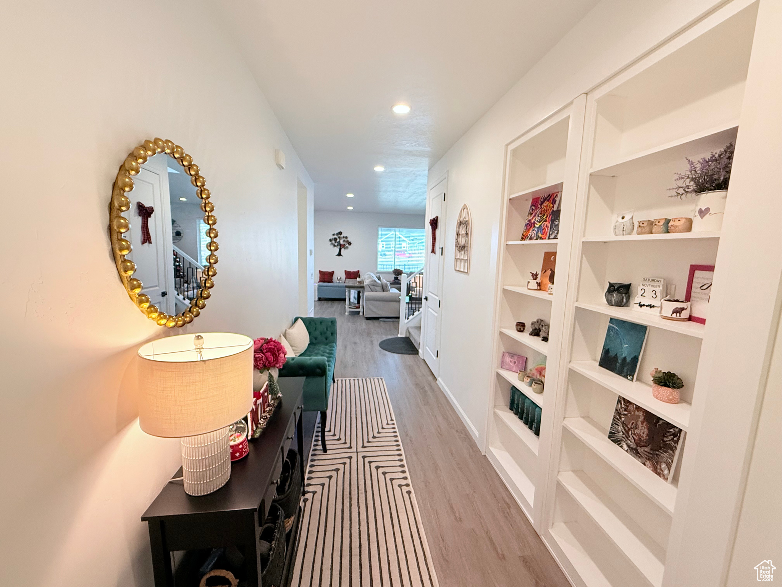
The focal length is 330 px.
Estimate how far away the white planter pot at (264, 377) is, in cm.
146.3
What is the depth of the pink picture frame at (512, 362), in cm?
224.2
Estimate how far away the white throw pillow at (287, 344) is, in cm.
292.6
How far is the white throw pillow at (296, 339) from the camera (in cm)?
318.6
